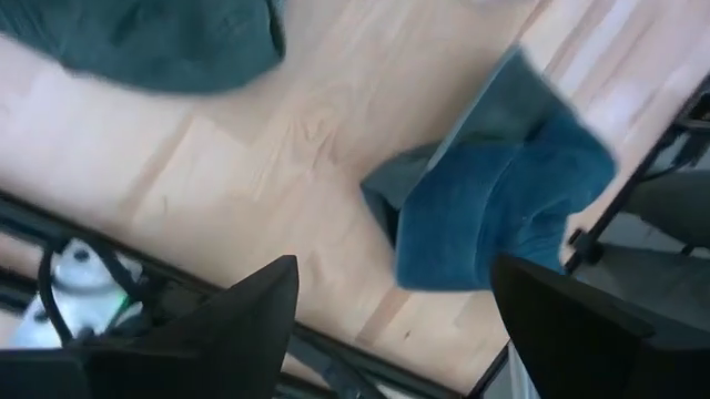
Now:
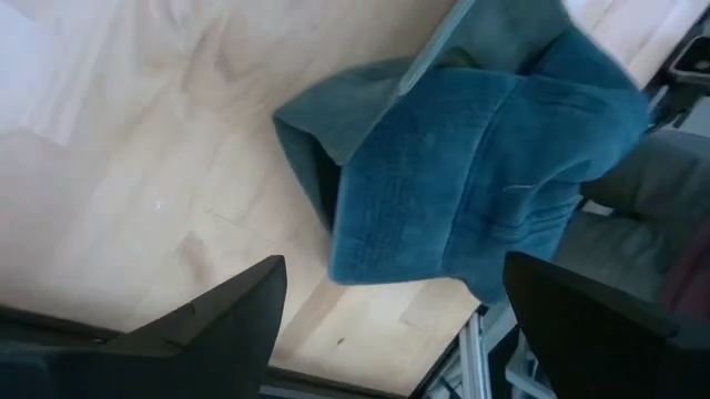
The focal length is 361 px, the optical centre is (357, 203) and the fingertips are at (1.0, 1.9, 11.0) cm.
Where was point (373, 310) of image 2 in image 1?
[431, 313]
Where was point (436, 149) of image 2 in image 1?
[460, 197]
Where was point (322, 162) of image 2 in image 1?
[388, 209]
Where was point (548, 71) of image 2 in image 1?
[546, 137]
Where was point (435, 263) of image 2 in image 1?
[470, 275]
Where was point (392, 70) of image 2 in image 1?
[428, 151]
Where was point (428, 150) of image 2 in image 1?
[455, 199]
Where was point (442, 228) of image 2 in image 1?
[470, 249]
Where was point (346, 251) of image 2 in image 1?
[404, 260]
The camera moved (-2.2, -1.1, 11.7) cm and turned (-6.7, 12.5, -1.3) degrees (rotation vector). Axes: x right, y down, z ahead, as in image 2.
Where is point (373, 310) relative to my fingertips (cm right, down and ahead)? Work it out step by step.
Same point in image 1: (431, 313)
Lens distortion: small
Corrected for the turn = (431, 313) rotated by (6.7, -12.5, 1.3) degrees = (348, 267)
Shift in y = 267 − 310 = -43 px
Pixels from centre = 267 − 203 = 64 px
Depth = (focal length × move down − pixels from centre × move ahead) / shift = (361 × (-1.1) − 64 × 11.7) / (-43) = (-397.1 − 748.8) / (-43) = -1145.9 / (-43) = 26.6 cm
Right of the camera = (x − centre x) × depth / focal length = (373 − 357) × 26.6 / 361 = 1.2 cm
Down from the camera = (y − centre y) × depth / focal length = (310 − 203) × 26.6 / 361 = 7.9 cm
From the fingertips = (right, down, depth) − fingertips = (1.2, 7.9, 26.6) − (1.0, 1.9, 11.0) = (0.2, 6.0, 15.6) cm
Would the fingertips close on that exact spot? no
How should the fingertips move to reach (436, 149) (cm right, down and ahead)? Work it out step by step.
Same point in image 1: (460, 197)
Lens distortion: small
Corrected for the turn = (460, 197) rotated by (6.7, -12.5, 1.3) degrees = (380, 157)
Shift in x = 380 − 436 = -56 px
Pixels from centre = 380 − 357 = 23 px
Depth = (focal length × move right − pixels from centre × move ahead) / shift = (361 × (-2.2) − 23 × 11.7) / (-56) = (-794.2 − 269.1) / (-56) = -1063.3 / (-56) = 19.0 cm
Right of the camera = (x − centre x) × depth / focal length = (436 − 357) × 19.0 / 361 = 4.2 cm
Down from the camera = (y − centre y) × depth / focal length = (149 − 203) × 19.0 / 361 = -2.8 cm
From the fingertips = (right, down, depth) − fingertips = (4.2, -2.8, 19.0) − (1.0, 1.9, 11.0) = (3.2, -4.7, 8.0) cm
Would the fingertips close on that exact spot? no
